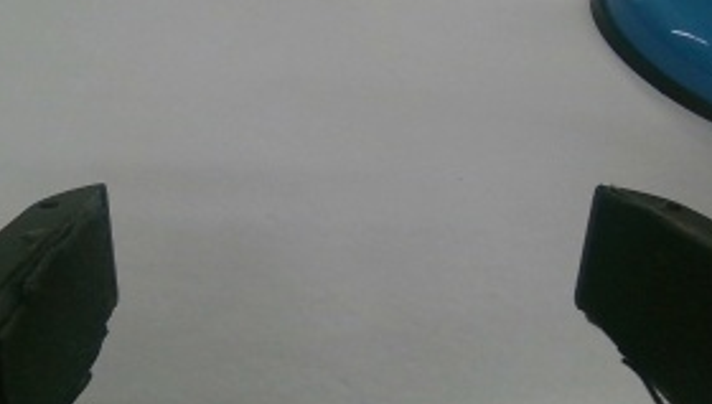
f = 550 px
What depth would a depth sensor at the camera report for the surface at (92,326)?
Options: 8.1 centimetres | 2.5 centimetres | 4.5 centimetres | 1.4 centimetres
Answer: 8.1 centimetres
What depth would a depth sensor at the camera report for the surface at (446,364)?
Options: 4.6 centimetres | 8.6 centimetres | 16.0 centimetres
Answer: 16.0 centimetres
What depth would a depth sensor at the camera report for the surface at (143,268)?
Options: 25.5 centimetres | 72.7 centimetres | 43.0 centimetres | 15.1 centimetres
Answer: 15.1 centimetres
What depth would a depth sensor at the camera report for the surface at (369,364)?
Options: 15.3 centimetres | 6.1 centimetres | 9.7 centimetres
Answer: 15.3 centimetres
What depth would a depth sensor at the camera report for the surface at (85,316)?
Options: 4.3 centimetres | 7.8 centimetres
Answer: 7.8 centimetres
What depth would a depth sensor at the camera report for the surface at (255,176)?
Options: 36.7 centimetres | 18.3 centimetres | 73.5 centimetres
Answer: 18.3 centimetres
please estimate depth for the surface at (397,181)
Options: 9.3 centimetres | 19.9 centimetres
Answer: 19.9 centimetres
